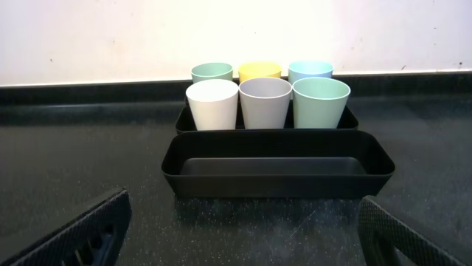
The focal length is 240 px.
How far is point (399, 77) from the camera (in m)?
0.451
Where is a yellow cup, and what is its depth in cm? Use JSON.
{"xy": [254, 69], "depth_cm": 41.3}
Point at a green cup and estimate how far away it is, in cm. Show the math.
Pixel: (210, 67)
Edge pixels: (191, 73), (232, 70)
Apparent span = √((232 - 191)² + (73 - 70)²) = 41 px
Physical span ≈ 7.1 cm
Distance = focal length · physical span / apparent span = 240 · 7.1 / 41 = 41.6 cm
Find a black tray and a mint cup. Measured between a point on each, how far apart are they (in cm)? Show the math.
Black tray: pixel (287, 162), depth ≈ 32.6 cm
Mint cup: pixel (320, 100), depth ≈ 29.9 cm
Offset across the image ≈ 8.8 cm
Depth offset = 32.6 - 29.9 = 2.7 cm
Straight-line distance = √(offset across the image² + depth offset²) = √(8.8² + 2.7²) = 9.2 cm
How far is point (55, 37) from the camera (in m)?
0.458
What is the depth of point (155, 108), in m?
0.485
